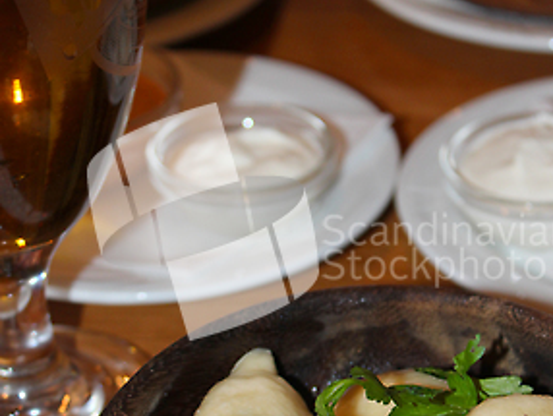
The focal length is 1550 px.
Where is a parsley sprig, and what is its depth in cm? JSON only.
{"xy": [418, 401], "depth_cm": 44.0}
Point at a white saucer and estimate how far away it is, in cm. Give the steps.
Location: (331, 211)
Opposite edges: (53, 297), (389, 118)
Span in pixels = sqrt((389 - 53)^2 + (297 - 118)^2) = 381 px
Physical span ≈ 15.2 cm
Distance = focal length * physical span / span in pixels = 1550 * 15.2 / 381 = 61.8 cm
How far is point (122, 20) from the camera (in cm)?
50.2
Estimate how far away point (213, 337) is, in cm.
45.8
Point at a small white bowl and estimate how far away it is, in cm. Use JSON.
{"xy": [536, 177], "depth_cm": 61.2}
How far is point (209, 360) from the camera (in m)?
0.457
